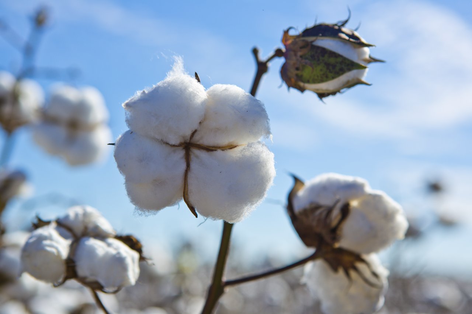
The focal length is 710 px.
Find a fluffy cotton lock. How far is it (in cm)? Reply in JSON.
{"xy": [195, 148], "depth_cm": 35.6}
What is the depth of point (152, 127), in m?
0.347
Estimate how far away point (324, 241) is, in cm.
47.0
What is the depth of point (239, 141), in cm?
35.8
